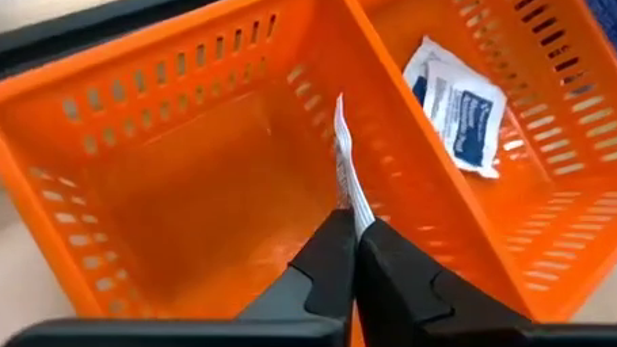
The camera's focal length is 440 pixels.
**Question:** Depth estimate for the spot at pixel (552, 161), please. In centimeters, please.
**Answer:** Approximately 22.1 cm.

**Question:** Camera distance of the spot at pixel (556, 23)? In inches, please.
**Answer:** Roughly 7.8 in.

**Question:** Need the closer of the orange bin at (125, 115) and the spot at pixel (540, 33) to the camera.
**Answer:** The orange bin at (125, 115) is closest.

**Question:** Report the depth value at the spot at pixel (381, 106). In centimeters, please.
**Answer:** 15.0 cm.

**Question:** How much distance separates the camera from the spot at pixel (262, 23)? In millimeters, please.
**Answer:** Around 139 mm.

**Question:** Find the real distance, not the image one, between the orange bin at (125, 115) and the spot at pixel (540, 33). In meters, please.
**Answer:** I'd say 0.188 m.

